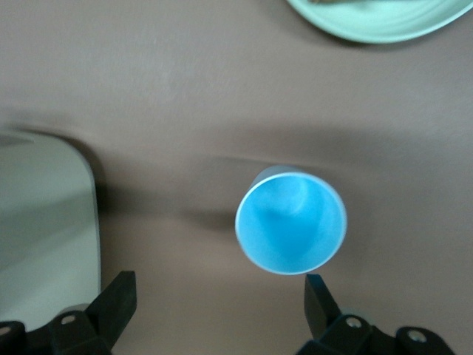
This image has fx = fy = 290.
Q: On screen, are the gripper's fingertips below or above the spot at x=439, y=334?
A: above
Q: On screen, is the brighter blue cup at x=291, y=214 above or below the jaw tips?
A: above
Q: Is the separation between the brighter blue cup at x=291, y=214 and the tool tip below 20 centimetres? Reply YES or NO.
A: YES
